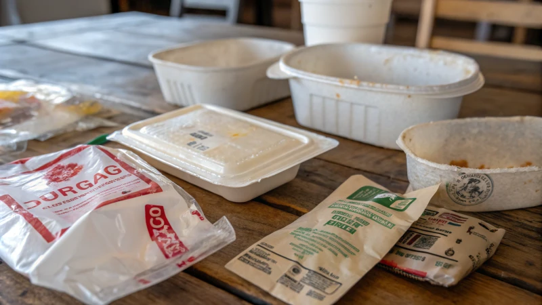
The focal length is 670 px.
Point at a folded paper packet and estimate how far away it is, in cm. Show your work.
Position in the image: (443, 247)
Opposite edges: (381, 262), (504, 232)
Size in pixels = √((504 − 381)² + (262 − 232)²) = 127 px
Real size ≈ 9.3 cm
Distance from the camera = focal length × real size / size in pixels = 670 × 9.3 / 127 = 49.1 cm
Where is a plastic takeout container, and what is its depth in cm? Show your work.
Position in the image: (224, 149)
Opposite edges: (110, 137), (336, 145)
Size in pixels = √((336 − 110)² + (145 − 137)²) = 226 px
Real size ≈ 20.2 cm
Distance from the camera = focal length × real size / size in pixels = 670 × 20.2 / 226 = 59.9 cm
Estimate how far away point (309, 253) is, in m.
0.485
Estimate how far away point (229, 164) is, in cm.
56.3
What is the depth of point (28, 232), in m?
0.482
